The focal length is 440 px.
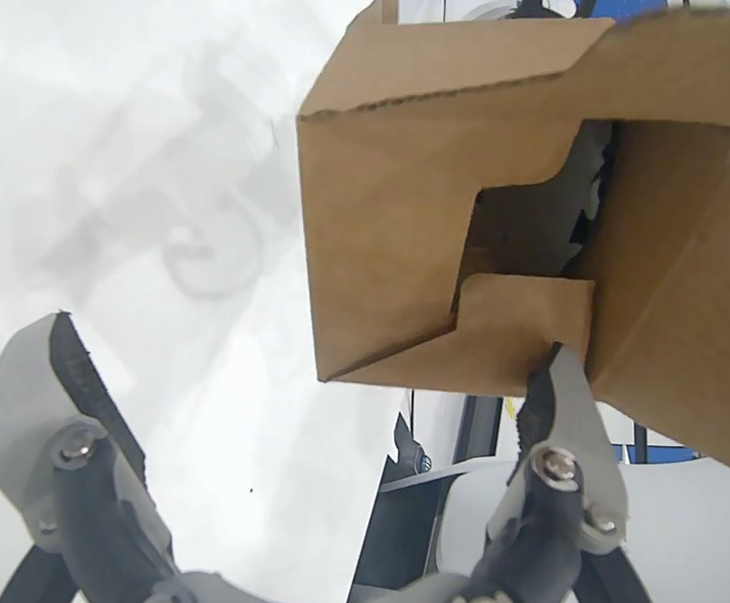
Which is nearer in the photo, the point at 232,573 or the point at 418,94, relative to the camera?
the point at 418,94

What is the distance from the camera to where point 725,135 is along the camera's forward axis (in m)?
0.08

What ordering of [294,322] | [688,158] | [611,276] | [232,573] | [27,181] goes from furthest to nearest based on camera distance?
[294,322]
[232,573]
[27,181]
[611,276]
[688,158]

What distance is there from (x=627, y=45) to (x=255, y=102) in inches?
12.35

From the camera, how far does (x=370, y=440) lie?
43.0cm

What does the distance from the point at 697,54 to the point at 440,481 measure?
725 mm

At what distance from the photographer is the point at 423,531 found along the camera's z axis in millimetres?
671

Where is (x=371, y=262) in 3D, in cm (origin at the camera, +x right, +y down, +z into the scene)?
(0.1, -0.9, 10.4)

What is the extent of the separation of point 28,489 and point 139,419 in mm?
170

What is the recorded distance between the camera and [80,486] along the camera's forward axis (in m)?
0.07

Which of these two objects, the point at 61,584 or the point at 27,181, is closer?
the point at 61,584

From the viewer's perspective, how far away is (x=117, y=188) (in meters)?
0.23

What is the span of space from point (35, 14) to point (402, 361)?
246mm

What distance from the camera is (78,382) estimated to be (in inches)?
3.33

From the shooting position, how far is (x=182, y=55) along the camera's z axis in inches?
10.80

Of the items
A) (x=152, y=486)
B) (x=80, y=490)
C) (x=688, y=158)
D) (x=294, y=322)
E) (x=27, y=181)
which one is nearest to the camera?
(x=80, y=490)

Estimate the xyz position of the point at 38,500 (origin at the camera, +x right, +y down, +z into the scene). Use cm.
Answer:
(-5.7, 3.5, 6.7)

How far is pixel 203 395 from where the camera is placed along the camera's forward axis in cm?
26.1

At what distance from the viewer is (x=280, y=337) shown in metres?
0.33

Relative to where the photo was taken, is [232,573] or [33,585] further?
[232,573]

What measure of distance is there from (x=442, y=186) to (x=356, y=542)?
0.39 meters

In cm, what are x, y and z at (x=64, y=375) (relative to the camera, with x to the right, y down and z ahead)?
(-6.2, 1.5, 8.2)

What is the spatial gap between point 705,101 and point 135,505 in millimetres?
114
